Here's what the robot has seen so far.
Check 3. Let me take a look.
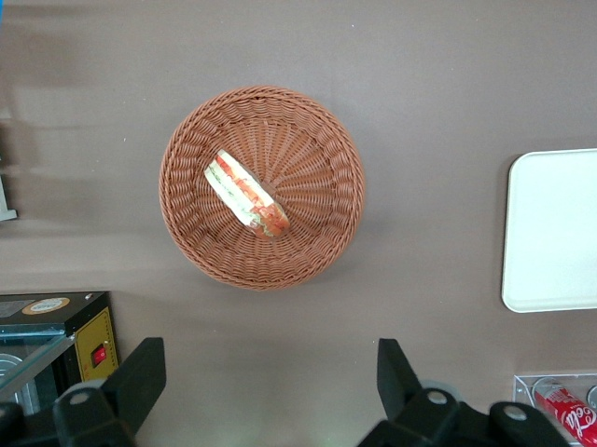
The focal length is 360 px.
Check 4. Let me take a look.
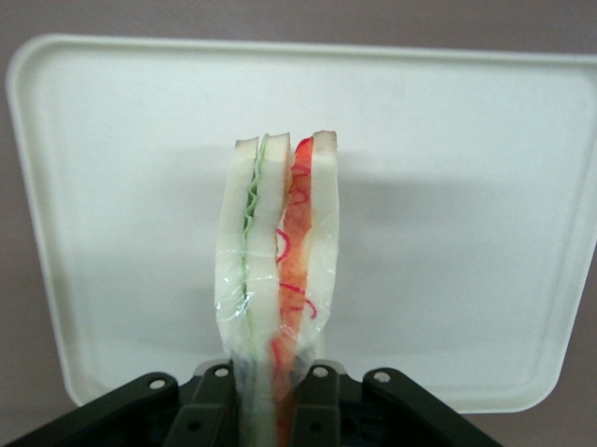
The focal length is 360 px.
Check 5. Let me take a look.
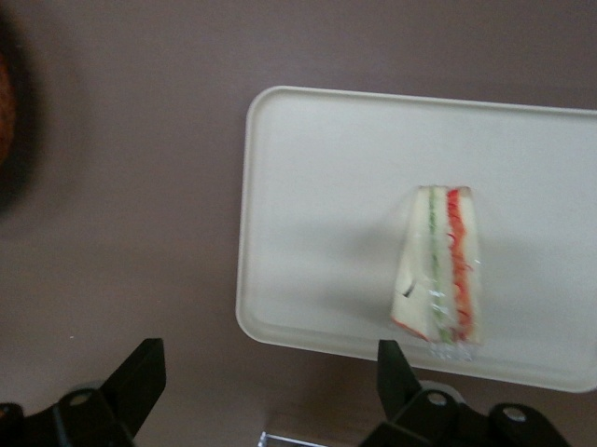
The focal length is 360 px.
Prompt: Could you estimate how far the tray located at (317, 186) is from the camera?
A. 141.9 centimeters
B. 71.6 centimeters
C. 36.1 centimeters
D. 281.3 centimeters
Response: C.

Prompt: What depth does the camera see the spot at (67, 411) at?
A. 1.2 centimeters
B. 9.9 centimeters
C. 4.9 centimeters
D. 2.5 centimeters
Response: B.

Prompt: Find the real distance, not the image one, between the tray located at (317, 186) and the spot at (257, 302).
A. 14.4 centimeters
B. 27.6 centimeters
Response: A.

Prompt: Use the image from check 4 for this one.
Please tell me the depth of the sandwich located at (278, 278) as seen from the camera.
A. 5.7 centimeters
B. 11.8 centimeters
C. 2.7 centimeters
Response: B.

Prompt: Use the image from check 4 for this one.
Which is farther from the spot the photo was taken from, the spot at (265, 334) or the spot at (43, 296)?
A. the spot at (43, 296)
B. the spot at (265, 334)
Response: A.

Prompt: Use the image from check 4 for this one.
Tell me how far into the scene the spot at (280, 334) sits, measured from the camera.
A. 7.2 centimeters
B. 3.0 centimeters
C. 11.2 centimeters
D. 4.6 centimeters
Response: C.

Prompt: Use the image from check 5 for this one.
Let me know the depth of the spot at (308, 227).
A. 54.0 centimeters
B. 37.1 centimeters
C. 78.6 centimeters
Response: B.

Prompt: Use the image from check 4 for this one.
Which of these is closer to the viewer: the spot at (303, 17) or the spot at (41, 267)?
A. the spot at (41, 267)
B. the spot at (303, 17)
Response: B.

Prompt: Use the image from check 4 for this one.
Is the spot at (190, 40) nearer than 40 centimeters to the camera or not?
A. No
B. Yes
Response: B.

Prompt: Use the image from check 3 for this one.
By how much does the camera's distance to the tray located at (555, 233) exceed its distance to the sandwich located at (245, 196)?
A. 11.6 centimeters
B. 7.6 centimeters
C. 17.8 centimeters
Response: A.

